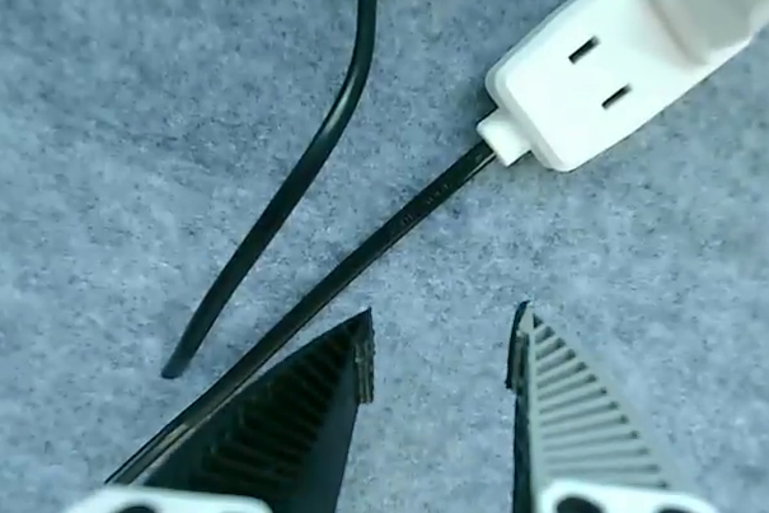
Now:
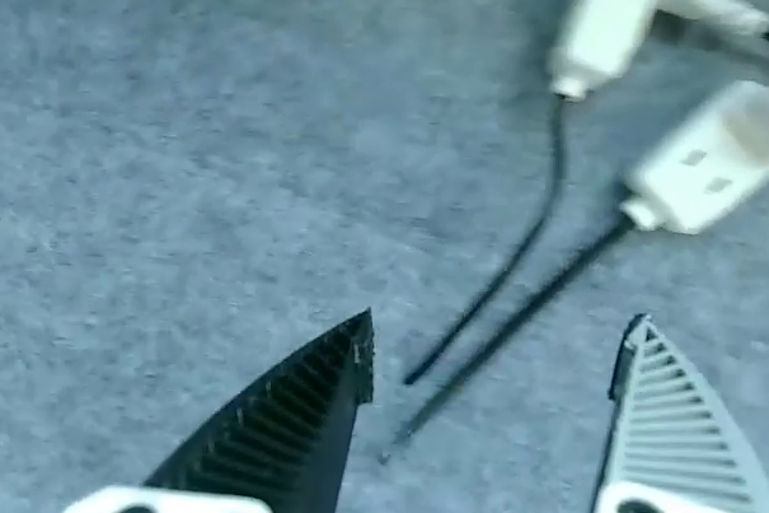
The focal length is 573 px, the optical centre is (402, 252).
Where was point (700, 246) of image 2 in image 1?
[584, 187]
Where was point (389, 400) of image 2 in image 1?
[147, 396]
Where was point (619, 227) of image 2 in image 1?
[473, 157]
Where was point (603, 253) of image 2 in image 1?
[450, 197]
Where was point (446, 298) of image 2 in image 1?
[220, 256]
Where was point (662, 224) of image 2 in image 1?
[529, 156]
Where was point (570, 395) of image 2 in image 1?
[401, 391]
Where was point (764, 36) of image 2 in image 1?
out of view
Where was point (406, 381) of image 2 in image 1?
[166, 371]
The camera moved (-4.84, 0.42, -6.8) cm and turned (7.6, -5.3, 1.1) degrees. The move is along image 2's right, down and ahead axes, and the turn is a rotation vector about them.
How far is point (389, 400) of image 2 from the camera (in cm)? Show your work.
Same point in image 1: (147, 396)
Lens distortion: small
Without the rotation = (147, 396) rotated by (-7.6, 5.3, -1.1) degrees = (202, 478)
Parallax in x = 202 - 389 = -187 px
Pixels from centre = 202 - 402 = -200 px
Depth = (focal length × move right - pixels from centre × move ahead) / parallax = (573 × (-4.84) - (-200) × (-6.8)) / (-187) = (-2773.32 - 1360) / (-187) = -4133.32 / (-187) = 22.1 cm
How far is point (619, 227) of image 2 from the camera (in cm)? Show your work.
Same point in image 1: (473, 157)
Lens distortion: small
Without the rotation = (473, 157) rotated by (-7.6, 5.3, -1.1) degrees = (525, 231)
Parallax in x = 525 - 619 = -94 px
Pixels from centre = 525 - 402 = 123 px
Depth = (focal length × move right - pixels from centre × move ahead) / parallax = (573 × (-4.84) - 123 × (-6.8)) / (-94) = (-2773.32 - (-836.4)) / (-94) = -1936.92 / (-94) = 20.6 cm
